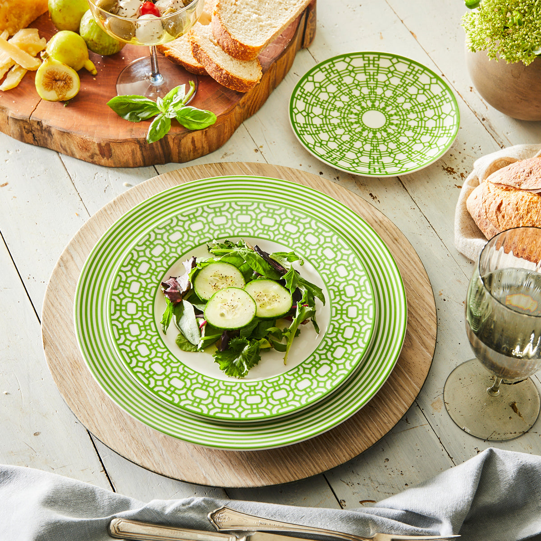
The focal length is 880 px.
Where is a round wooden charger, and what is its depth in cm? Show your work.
Pixel: (220, 460)
Opposite edges: (47, 355), (431, 360)
Size in pixels = √((431 − 47)² + (360 − 355)²) = 384 px
Real size ≈ 30.5 cm
Distance from the camera = focal length × real size ÷ size in pixels = 880 × 30.5 ÷ 384 = 69.9 cm
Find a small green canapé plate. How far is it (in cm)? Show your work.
Pixel: (373, 114)
Opposite edges: (289, 105), (458, 122)
Size in pixels = √((458 − 289)² + (122 − 105)²) = 170 px
Real size ≈ 17.1 cm
Distance from the camera = focal length × real size ÷ size in pixels = 880 × 17.1 ÷ 170 = 88.5 cm
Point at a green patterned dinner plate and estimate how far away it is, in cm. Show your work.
Pixel: (309, 233)
Opposite edges: (74, 303), (404, 300)
Size in pixels = √((404 − 74)² + (303 − 300)²) = 330 px
Real size ≈ 27.1 cm
Distance from the camera = focal length × real size ÷ size in pixels = 880 × 27.1 ÷ 330 = 72.3 cm
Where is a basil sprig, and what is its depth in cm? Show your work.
Pixel: (162, 112)
Opposite edges: (107, 104), (215, 115)
Size in pixels = √((215 − 107)² + (115 − 104)²) = 109 px
Real size ≈ 10.3 cm
Distance from the camera = focal length × real size ÷ size in pixels = 880 × 10.3 ÷ 109 = 83.2 cm
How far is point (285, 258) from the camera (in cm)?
72.9
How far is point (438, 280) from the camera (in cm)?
78.2
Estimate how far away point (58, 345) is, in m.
0.71
